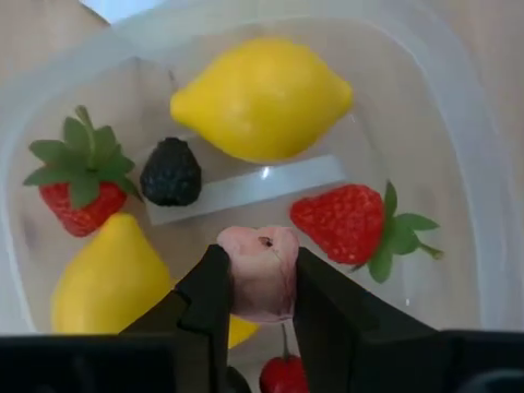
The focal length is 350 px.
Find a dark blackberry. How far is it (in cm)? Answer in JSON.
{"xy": [170, 173], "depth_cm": 13.6}
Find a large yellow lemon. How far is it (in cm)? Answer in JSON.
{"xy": [262, 98], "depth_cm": 12.5}
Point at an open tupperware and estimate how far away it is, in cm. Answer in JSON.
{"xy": [485, 218], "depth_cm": 19.5}
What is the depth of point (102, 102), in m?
0.188
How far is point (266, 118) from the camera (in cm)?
12.8
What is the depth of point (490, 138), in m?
0.194
